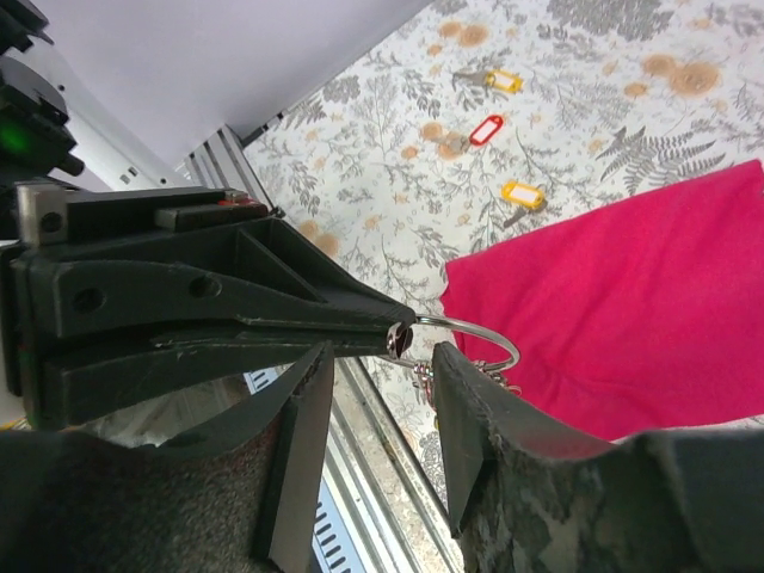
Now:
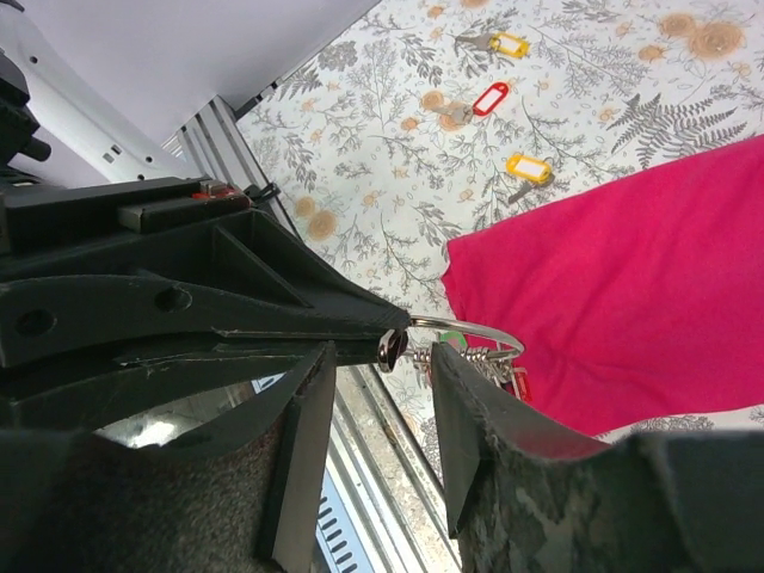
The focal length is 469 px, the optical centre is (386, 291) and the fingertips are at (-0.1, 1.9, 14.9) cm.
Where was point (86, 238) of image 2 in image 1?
[129, 236]
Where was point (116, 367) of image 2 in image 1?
[151, 347]
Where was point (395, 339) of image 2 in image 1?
[401, 332]
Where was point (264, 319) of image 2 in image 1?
[284, 309]
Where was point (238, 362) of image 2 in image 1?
[258, 349]
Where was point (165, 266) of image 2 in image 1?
[197, 264]
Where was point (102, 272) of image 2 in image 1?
[145, 260]
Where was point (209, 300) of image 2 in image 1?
[236, 289]
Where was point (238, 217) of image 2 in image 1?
[258, 223]
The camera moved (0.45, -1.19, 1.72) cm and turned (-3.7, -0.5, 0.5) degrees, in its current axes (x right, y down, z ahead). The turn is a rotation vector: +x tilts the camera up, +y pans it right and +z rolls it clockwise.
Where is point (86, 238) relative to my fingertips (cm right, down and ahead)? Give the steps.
Match in image 1: (129, 236)
Lens distortion: small
Corrected for the turn = (129, 236) rotated by (3.7, 0.5, -0.5) degrees = (131, 208)
Disparity in x = 131 - 86 = 45 px
Pixels from centre = 131 - 386 = -255 px
Depth = (focal length * move right - pixels from centre * move ahead) / disparity = (469 * 0.45 - (-255) * 1.72) / 45 = (211.05 - (-438.6)) / 45 = 649.65 / 45 = 14.4 cm
Right of the camera = (x - centre x) * depth / focal length = (86 - 386) * 14.4 / 469 = -9.2 cm
Down from the camera = (y - centre y) * depth / focal length = (238 - 291) * 14.4 / 469 = -1.6 cm
From the fingertips = (right, down, depth) - fingertips = (-9.2, -1.6, 14.4) - (-0.1, 1.9, 14.9) = (-9.1, -3.5, -0.5) cm
Is that point where the fingertips would close? no
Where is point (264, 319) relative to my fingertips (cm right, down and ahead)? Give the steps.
Match in image 1: (284, 309)
Lens distortion: small
Corrected for the turn = (284, 309) rotated by (3.7, 0.5, -0.5) degrees = (288, 280)
Disparity in y = 280 - 319 = -39 px
Pixels from centre = 280 - 291 = -11 px
Depth = (focal length * move down - pixels from centre * move ahead) / disparity = (469 * (-1.19) - (-11) * 1.72) / (-39) = (-558.11 - (-18.92)) / (-39) = -539.19 / (-39) = 13.8 cm
Right of the camera = (x - centre x) * depth / focal length = (264 - 386) * 13.8 / 469 = -3.6 cm
Down from the camera = (y - centre y) * depth / focal length = (319 - 291) * 13.8 / 469 = 0.8 cm
From the fingertips = (right, down, depth) - fingertips = (-3.6, 0.8, 13.8) - (-0.1, 1.9, 14.9) = (-3.5, -1.1, -1.1) cm
Is that point where the fingertips would close? maybe
